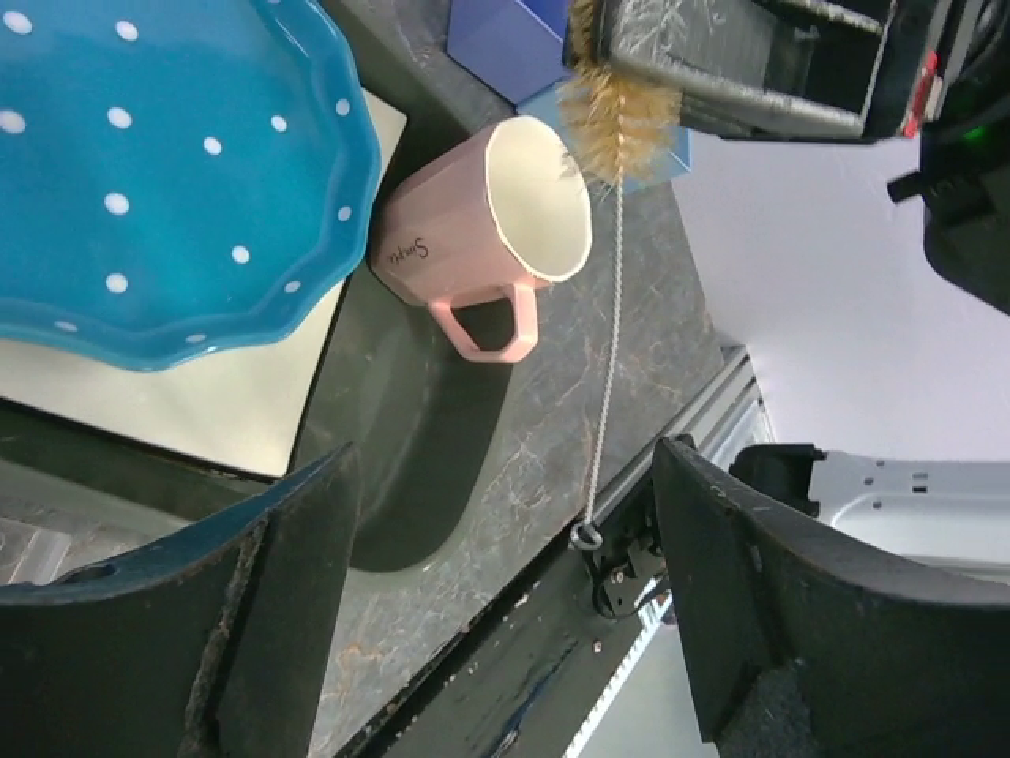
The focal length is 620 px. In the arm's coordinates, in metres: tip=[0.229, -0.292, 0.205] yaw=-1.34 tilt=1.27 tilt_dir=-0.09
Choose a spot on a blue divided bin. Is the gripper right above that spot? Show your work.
Blue divided bin: at (507, 40)
Where the gripper would land: (256, 490)
Error right in the image ~ 0.136 m
Error up in the image ~ 0.305 m
Image right, in the arm's axes = (cos(yaw), sin(yaw)) = (cos(-1.34), sin(-1.34)) = (0.229, -0.973)
Image up, in the arm's axes = (-sin(yaw), cos(yaw)) = (0.973, 0.229)
Move = error right * image right + error up * image up = 0.136 * (0.229, -0.973) + 0.305 * (0.973, 0.229) = (0.328, -0.062) m
Goal = tip + move = (0.229, -0.292) + (0.328, -0.062) = (0.557, -0.354) m
Length of the move = sqrt(0.328**2 + (-0.062)**2) = 0.334 m
Lined up (within 0.02 m)? 0.334 >= 0.02, so no
